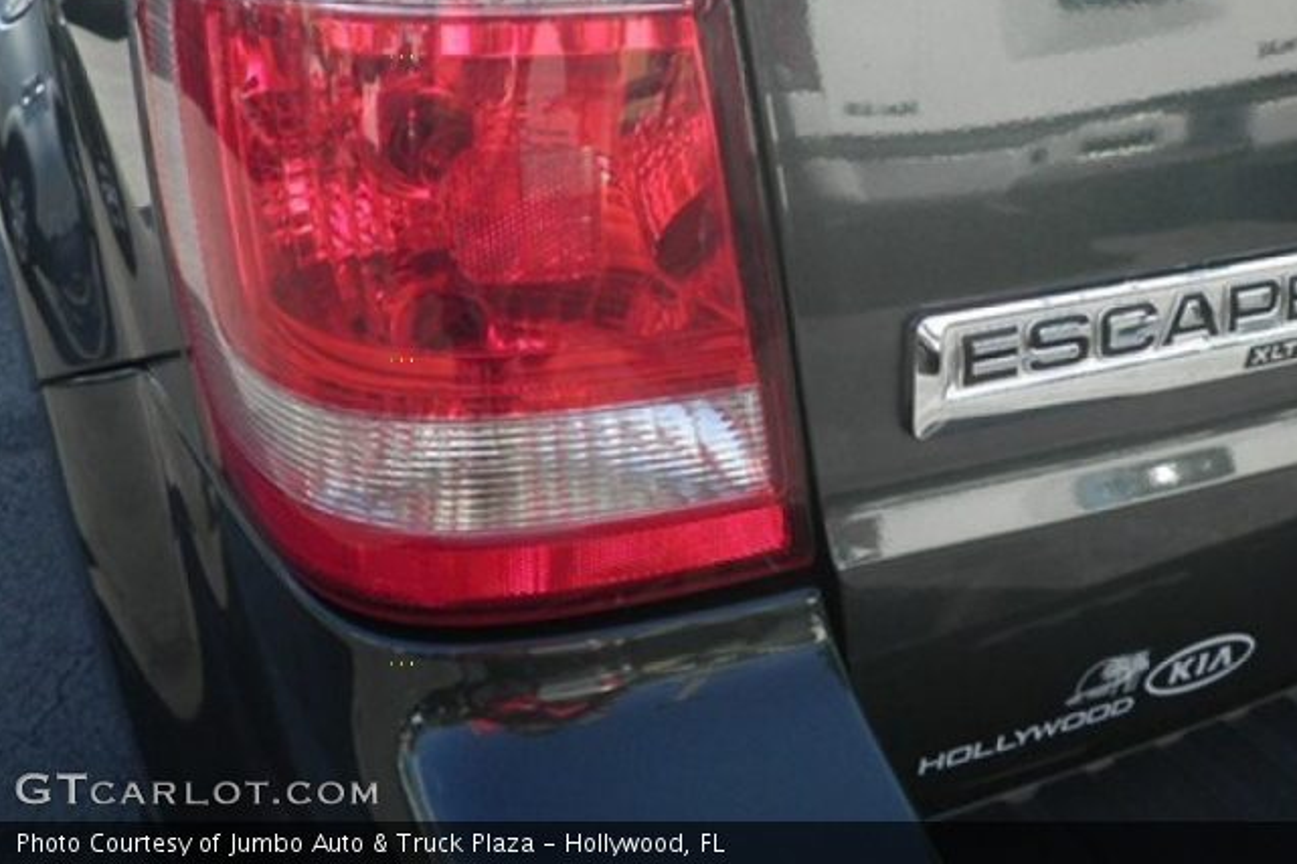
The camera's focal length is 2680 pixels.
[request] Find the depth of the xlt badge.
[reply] Approximately 118.6 centimeters.
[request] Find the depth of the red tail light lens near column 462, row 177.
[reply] Approximately 105.6 centimeters.
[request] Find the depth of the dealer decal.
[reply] Approximately 125.6 centimeters.
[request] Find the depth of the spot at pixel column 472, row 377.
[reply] Approximately 107.9 centimeters.
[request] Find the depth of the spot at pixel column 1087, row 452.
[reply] Approximately 119.9 centimeters.
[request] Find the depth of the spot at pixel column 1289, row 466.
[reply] Approximately 125.8 centimeters.
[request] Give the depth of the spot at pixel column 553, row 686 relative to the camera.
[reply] Approximately 109.4 centimeters.
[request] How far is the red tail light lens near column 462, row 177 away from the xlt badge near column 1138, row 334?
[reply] Approximately 31.8 centimeters.
